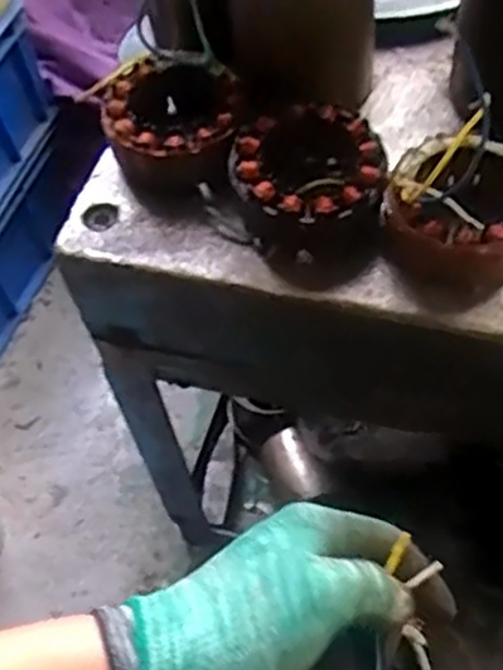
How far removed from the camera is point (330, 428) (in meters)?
0.770

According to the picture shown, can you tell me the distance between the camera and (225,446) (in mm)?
868

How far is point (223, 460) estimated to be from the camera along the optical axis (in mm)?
861

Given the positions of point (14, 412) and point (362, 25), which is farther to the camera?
point (14, 412)

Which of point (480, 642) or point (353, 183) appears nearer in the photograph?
point (353, 183)

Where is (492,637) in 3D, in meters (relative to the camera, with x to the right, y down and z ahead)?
(0.224, 0.283, 0.745)

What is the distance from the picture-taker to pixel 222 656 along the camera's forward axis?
31.6 cm

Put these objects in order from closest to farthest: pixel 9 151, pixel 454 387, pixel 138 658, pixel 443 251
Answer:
pixel 138 658, pixel 443 251, pixel 454 387, pixel 9 151

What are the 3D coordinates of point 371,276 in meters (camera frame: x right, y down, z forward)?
(0.068, -0.033, 0.467)

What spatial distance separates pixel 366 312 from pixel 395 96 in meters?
0.172

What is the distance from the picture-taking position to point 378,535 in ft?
1.245

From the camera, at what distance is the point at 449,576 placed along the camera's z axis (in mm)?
749

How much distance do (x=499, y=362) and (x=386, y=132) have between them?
0.170 meters

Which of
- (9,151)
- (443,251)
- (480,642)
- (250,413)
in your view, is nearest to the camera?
(443,251)

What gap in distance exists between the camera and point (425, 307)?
0.454 meters

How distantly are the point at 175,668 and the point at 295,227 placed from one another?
0.250m

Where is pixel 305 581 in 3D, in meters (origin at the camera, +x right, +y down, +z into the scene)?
(0.022, 0.098, 0.326)

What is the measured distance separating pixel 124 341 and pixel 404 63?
0.263 m

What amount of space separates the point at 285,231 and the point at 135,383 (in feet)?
0.581

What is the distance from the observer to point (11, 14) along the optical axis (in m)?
0.877

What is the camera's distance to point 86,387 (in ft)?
3.113

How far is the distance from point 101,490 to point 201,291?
1.472 ft
